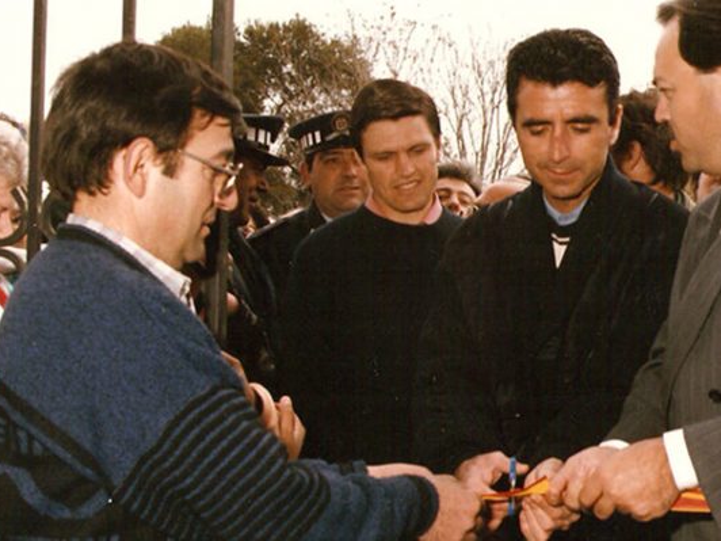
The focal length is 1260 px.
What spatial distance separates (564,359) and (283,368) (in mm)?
1441

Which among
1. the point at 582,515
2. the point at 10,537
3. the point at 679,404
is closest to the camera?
the point at 10,537

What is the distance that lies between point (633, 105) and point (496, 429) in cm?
171

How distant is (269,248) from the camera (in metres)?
5.87

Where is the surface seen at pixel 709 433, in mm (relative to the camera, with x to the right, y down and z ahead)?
(680, 317, 2433)

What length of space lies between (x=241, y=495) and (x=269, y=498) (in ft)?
0.17

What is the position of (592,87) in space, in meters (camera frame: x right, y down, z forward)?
(0.67, -0.53, 3.63)

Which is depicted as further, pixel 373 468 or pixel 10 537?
pixel 373 468

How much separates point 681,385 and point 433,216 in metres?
2.15

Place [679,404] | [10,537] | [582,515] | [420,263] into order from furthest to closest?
[420,263]
[582,515]
[679,404]
[10,537]

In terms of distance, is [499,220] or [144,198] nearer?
[144,198]

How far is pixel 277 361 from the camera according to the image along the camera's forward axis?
4.85m

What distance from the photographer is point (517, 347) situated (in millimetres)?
3431

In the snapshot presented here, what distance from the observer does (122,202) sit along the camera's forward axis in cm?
236

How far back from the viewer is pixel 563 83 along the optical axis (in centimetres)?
361

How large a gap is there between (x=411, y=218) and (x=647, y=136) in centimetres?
92

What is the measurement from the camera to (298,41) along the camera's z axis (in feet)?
130

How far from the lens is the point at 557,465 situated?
10.3 feet

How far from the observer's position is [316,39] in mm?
39164

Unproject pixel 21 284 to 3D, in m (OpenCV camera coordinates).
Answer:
(-0.59, 0.02, 2.24)

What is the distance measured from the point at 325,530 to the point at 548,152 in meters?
1.65

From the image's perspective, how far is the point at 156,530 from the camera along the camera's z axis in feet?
7.13

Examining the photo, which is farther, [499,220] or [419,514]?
[499,220]
